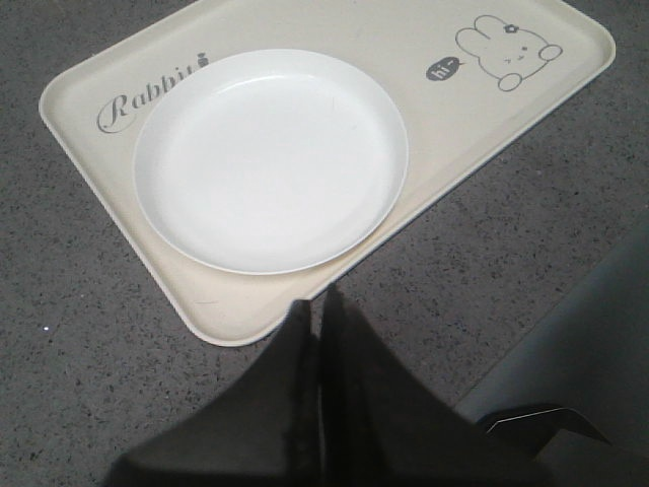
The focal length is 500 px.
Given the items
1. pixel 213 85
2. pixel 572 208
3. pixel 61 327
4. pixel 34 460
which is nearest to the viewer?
pixel 34 460

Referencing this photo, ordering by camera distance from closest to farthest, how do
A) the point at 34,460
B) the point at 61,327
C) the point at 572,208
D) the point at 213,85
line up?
the point at 34,460 → the point at 61,327 → the point at 572,208 → the point at 213,85

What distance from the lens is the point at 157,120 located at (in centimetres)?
35.3

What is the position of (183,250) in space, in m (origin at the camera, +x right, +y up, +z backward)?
(-0.087, -0.018, -0.306)

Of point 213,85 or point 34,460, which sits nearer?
point 34,460

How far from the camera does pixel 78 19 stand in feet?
1.438

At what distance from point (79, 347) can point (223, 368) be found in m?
0.088

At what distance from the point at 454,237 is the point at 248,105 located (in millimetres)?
181

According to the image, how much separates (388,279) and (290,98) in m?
0.160

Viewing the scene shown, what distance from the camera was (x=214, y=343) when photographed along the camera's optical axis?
28.7 cm

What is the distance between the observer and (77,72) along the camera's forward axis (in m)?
0.391

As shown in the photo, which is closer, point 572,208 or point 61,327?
point 61,327

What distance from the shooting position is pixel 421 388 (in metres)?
0.080

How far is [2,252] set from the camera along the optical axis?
1.080ft

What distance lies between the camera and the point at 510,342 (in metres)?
0.288

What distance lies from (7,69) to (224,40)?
0.588ft

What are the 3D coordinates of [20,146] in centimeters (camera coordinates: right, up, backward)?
(-22.6, 5.5, -37.2)

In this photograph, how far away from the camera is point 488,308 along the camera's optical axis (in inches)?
11.73

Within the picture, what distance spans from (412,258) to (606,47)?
237 mm

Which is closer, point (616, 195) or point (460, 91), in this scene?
point (616, 195)

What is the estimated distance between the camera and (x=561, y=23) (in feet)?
1.335

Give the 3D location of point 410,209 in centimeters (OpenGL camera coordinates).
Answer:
(5.6, 0.8, -32.9)

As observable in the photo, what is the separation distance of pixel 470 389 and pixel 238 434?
0.239m
